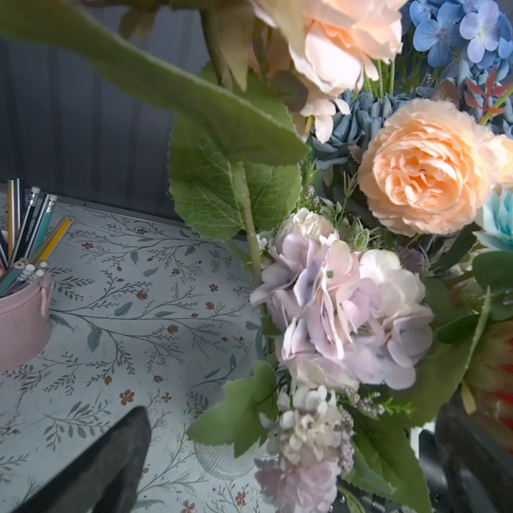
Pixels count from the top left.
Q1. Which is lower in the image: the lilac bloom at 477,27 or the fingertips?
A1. In the image, the fingertips appear lower than the lilac bloom at 477,27.

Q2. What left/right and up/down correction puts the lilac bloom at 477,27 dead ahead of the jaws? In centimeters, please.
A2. Shift 17 centimeters to the right and 14 centimeters up.

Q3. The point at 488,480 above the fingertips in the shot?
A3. No.

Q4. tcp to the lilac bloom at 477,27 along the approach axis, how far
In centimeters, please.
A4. About 25 centimeters.

